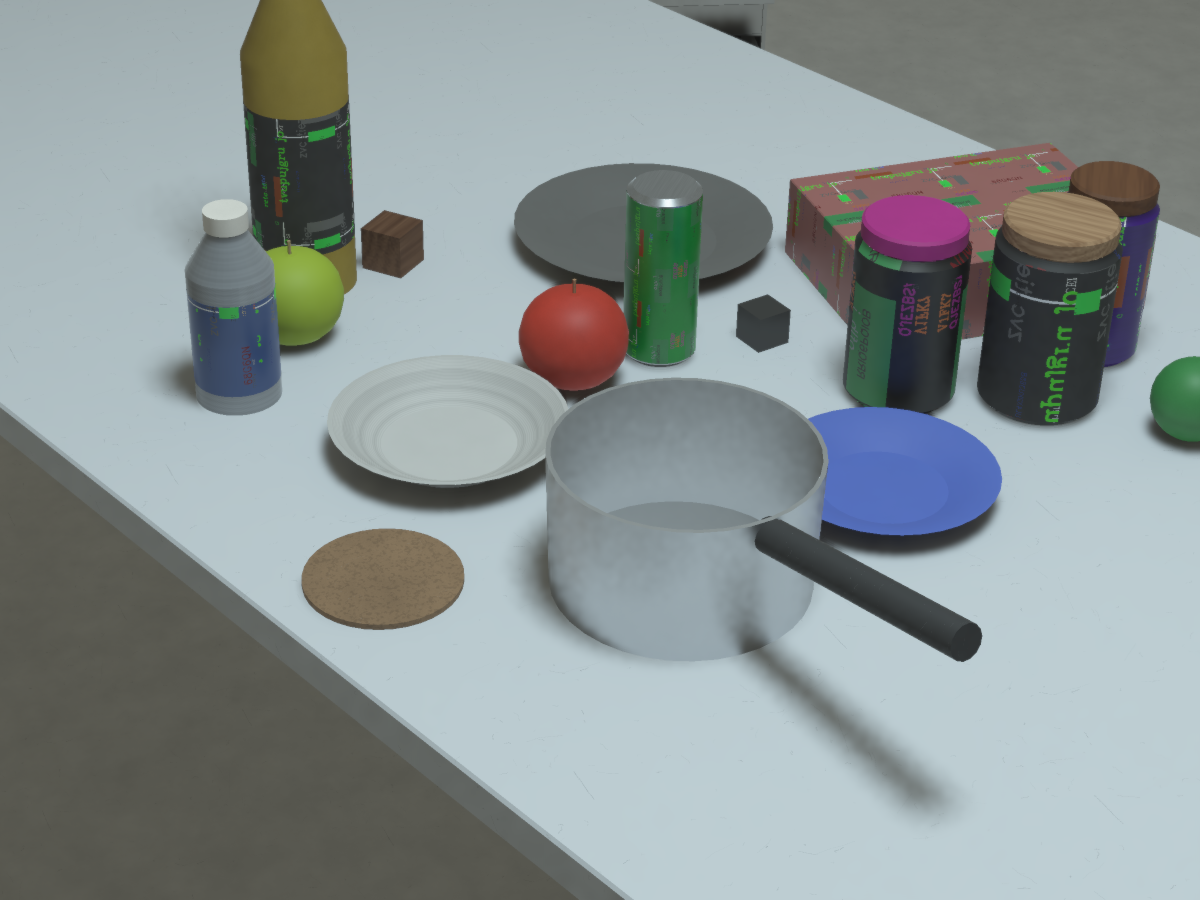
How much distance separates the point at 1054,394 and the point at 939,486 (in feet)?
0.388

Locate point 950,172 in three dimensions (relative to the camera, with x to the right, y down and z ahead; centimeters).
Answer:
(27.0, -21.4, 176.7)

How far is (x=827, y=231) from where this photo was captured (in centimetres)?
170.0

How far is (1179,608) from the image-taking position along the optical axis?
1410 millimetres

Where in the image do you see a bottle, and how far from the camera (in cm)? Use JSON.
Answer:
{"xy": [233, 315], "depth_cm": 153.3}

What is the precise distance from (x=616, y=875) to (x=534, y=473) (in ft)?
1.257

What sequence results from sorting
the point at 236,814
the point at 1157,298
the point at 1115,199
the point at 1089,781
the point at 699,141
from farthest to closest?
the point at 236,814 → the point at 699,141 → the point at 1157,298 → the point at 1115,199 → the point at 1089,781

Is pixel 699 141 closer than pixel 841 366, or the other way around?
pixel 841 366

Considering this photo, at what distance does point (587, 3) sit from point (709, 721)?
1071 mm

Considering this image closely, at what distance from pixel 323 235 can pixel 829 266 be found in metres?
0.376

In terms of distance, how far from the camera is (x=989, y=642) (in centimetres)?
137.8

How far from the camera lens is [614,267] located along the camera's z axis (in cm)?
175.5

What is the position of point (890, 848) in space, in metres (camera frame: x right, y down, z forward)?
(0.156, 0.213, 1.227)

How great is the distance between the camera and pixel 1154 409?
1557 mm

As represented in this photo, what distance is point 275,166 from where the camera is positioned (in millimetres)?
1647

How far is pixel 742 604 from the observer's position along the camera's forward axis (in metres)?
1.342

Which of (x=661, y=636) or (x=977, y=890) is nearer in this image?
(x=977, y=890)

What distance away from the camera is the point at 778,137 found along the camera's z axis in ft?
6.440
